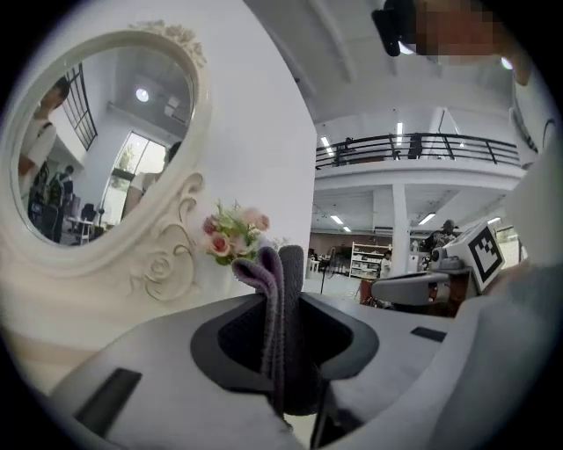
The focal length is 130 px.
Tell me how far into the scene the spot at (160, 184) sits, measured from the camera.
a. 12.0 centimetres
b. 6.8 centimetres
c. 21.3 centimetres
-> c.
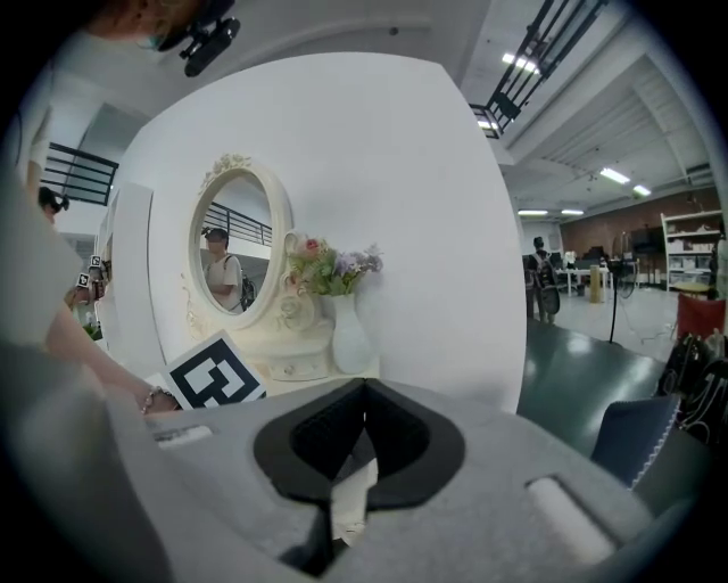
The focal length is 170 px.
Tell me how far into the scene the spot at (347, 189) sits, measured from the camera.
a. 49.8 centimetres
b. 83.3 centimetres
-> a.
